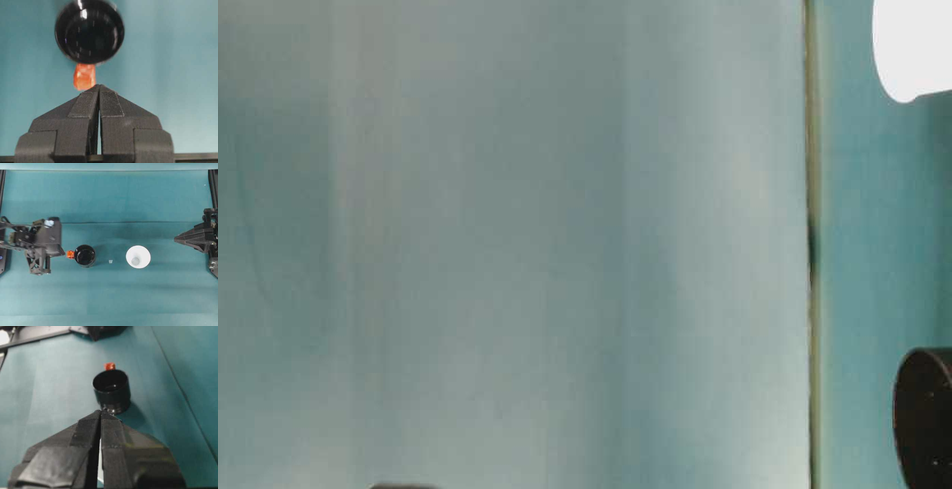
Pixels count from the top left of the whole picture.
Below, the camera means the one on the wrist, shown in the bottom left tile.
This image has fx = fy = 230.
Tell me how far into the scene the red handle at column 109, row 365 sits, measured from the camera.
From where the picture was taken, the red handle at column 109, row 365 is about 52.2 centimetres away.

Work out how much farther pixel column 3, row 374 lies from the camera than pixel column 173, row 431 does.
Taking pixel column 173, row 431 as the reference, pixel column 3, row 374 is farther away by 27.2 centimetres.

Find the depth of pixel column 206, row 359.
From the viewpoint of this photo, pixel column 206, row 359 is 54.9 centimetres away.

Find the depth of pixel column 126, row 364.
Pixel column 126, row 364 lies at roughly 60.1 centimetres from the camera.

